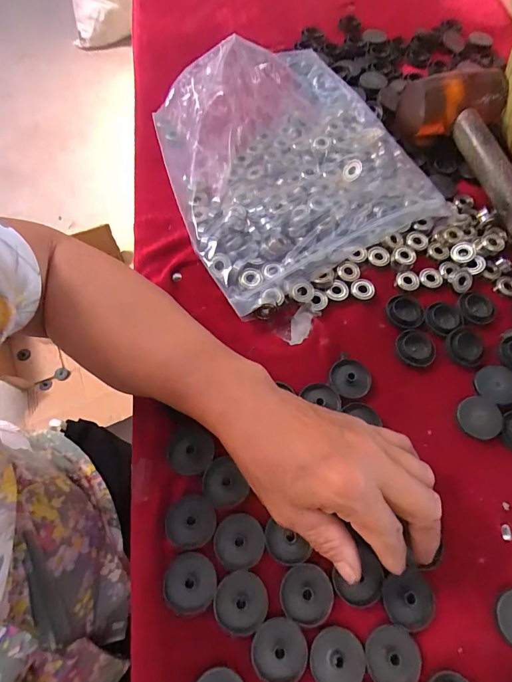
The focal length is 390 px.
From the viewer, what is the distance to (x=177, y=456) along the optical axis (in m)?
0.28

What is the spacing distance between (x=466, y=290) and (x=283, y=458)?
0.25 metres

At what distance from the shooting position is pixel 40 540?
1.011 ft

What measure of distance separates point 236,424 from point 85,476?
0.24m

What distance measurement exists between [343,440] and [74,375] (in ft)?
3.10

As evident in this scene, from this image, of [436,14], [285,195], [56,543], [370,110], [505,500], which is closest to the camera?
[505,500]

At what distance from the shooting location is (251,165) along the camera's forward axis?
40.1 centimetres

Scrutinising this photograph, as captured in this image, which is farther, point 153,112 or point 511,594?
point 153,112

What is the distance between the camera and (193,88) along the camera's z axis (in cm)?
38.3

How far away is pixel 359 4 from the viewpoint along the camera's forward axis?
0.55m

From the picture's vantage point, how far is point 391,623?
248 millimetres

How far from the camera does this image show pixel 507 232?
1.236 ft

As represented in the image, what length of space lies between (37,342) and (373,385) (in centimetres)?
97.7

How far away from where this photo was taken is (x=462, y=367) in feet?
1.06

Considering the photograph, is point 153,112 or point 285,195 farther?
point 153,112

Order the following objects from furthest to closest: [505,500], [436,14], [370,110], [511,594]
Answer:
[436,14], [370,110], [505,500], [511,594]

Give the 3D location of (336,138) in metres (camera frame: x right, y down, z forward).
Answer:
(0.084, -0.213, 0.408)

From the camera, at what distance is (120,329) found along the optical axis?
27.3 cm

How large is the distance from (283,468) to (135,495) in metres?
0.12

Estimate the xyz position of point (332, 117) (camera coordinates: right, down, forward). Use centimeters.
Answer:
(8.3, -24.3, 42.3)

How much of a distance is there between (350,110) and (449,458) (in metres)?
0.37

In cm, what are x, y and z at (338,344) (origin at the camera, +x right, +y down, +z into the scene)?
(7.0, 0.3, 32.8)

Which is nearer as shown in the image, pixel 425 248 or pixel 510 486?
pixel 510 486
